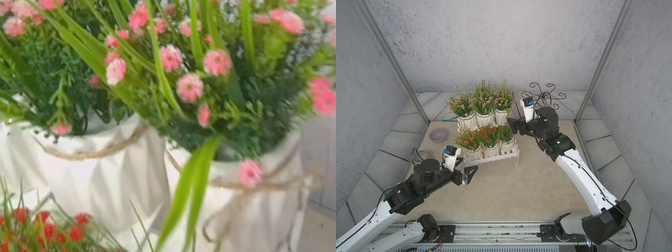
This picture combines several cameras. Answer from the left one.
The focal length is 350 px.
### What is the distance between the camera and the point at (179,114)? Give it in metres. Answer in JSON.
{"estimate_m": 0.157}

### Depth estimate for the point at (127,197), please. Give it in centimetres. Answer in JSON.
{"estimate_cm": 24.8}

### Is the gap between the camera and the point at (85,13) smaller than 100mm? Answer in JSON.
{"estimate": false}

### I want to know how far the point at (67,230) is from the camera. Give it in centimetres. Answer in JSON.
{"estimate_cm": 25.0}

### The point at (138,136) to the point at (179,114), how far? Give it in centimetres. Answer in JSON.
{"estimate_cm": 7.8}

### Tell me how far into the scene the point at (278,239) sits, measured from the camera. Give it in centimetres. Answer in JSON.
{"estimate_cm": 22.4}

